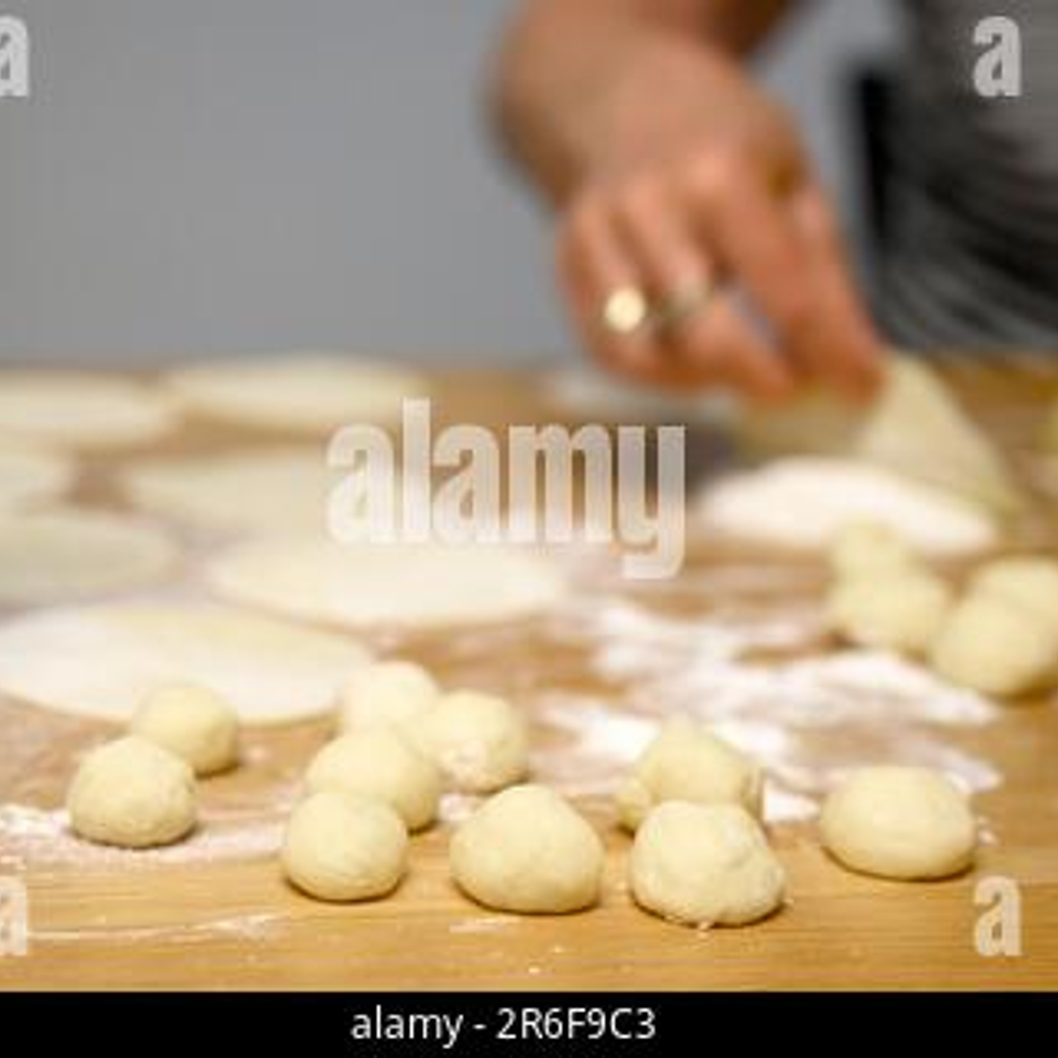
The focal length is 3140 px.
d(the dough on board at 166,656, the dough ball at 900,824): 23.6 centimetres
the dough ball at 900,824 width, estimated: 3.9 centimetres
